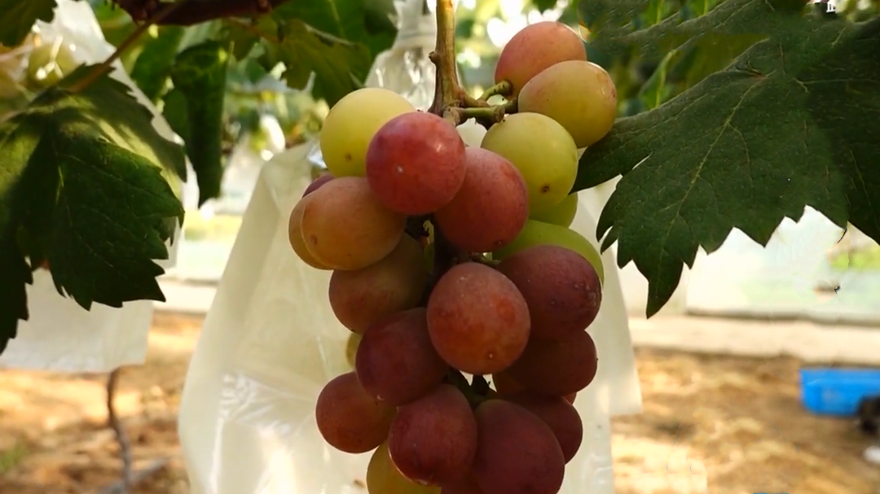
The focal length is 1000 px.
So how far away from us is the grape leaf near (x=200, y=110) in this picture? [mm] Number only.
389

Quick one: depth of the white plastic bag near (x=306, y=352)? [mm] Number only.
342

Depth estimate for the red grape near (x=486, y=204), please. [mm] Number only.
211

What's the distance from my viewpoint to the spot at pixel (x=728, y=212)? [mm] Number only.
227

Say whether the spot at pixel (x=666, y=145) sits closer to the lens than the spot at pixel (x=61, y=198) does.
yep

